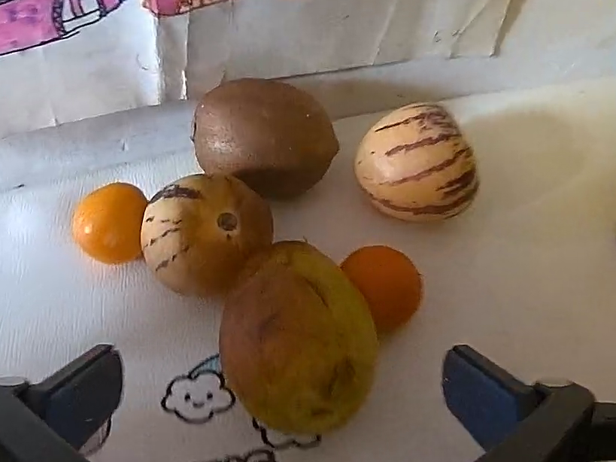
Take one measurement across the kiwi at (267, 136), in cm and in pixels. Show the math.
True size ≈ 6.4 cm
Opposite edges: (197, 106), (330, 164)
Size in pixels = sqrt((330 - 197)^2 + (164 - 106)^2) = 145 px
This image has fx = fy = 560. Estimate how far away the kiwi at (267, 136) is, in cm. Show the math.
Depth = focal length * true size / size in pixels = 560 * 6.4 / 145 = 24.7 cm
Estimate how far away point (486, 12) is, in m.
0.276
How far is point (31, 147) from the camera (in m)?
0.248
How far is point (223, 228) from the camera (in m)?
0.203
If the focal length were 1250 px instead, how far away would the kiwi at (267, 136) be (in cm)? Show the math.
Depth = focal length * true size / size in pixels = 1250 * 6.4 / 145 = 55.2 cm
